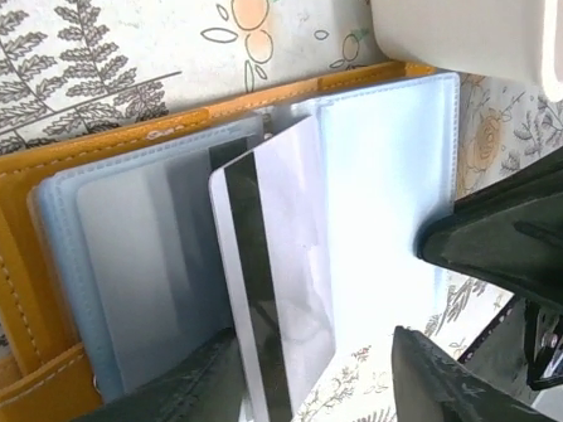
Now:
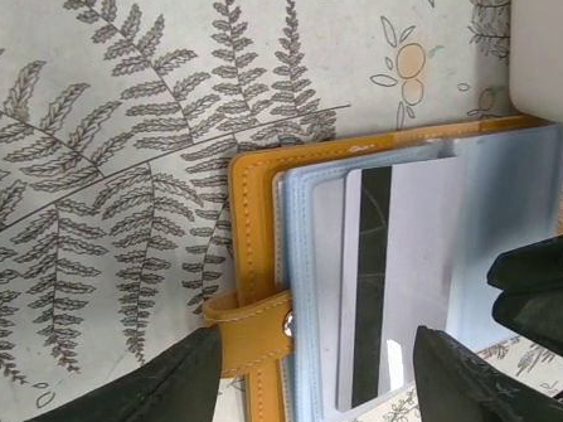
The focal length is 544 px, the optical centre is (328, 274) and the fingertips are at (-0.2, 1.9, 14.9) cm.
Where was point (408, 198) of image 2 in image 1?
[274, 180]
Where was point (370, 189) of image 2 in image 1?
[242, 170]
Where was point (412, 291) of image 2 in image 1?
[297, 287]
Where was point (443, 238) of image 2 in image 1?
[320, 217]
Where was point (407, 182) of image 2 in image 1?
[273, 156]
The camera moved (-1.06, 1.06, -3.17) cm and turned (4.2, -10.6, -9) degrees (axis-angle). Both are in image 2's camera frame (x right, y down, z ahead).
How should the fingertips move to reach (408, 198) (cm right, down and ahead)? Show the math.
Same point in image 1: (274, 180)
Lens distortion: small
Without the rotation = (274, 180) rotated by (-4.2, 10.6, 9) degrees = (387, 221)
Parallax in y = 221 - 198 = 23 px
Pixels from centre = 221 - 274 = -53 px
Depth = (focal length × move down - pixels from centre × move ahead) / parallax = (544 × 1.06 - (-53) × (-3.17)) / 23 = (576.64 - 168.01) / 23 = 408.63 / 23 = 17.8 cm
Right of the camera = (x - centre x) × depth / focal length = (408 - 328) × 17.8 / 544 = 2.6 cm
Down from the camera = (y - centre y) × depth / focal length = (198 - 274) × 17.8 / 544 = -2.5 cm
Offset = (right, down, depth) - fingertips = (2.6, -2.5, 17.8) - (-0.2, 1.9, 14.9) = (2.8, -4.4, 2.9) cm
Between the fingers? no
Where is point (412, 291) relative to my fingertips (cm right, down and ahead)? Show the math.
Same point in image 1: (297, 287)
Lens distortion: small
Without the rotation = (297, 287) rotated by (-4.2, 10.6, 9) degrees = (393, 330)
Parallax in y = 330 - 291 = 39 px
Pixels from centre = 330 - 274 = 56 px
Depth = (focal length × move down - pixels from centre × move ahead) / parallax = (544 × 1.06 - 56 × (-3.17)) / 39 = (576.64 - (-177.52)) / 39 = 754.16 / 39 = 19.3 cm
Right of the camera = (x - centre x) × depth / focal length = (412 - 328) × 19.3 / 544 = 3.0 cm
Down from the camera = (y - centre y) × depth / focal length = (291 - 274) × 19.3 / 544 = 0.6 cm
Offset = (right, down, depth) - fingertips = (3.0, 0.6, 19.3) - (-0.2, 1.9, 14.9) = (3.2, -1.3, 4.4) cm
Between the fingers? no
